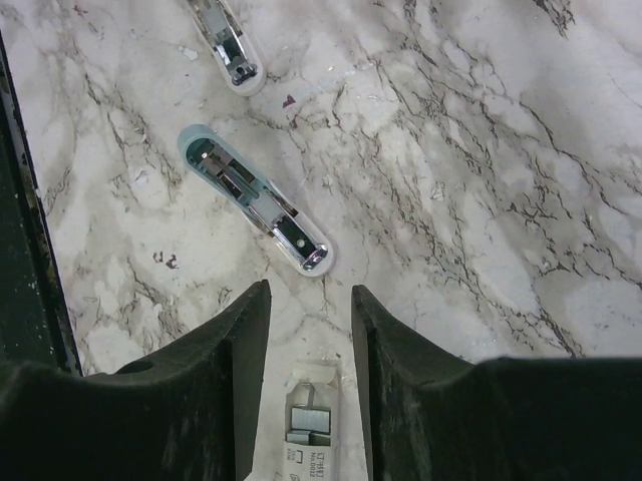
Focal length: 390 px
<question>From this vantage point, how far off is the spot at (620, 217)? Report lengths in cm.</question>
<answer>About 21.4 cm.</answer>
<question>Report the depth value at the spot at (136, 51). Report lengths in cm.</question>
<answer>About 29.5 cm.</answer>
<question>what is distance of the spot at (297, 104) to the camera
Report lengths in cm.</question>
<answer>About 26.2 cm.</answer>
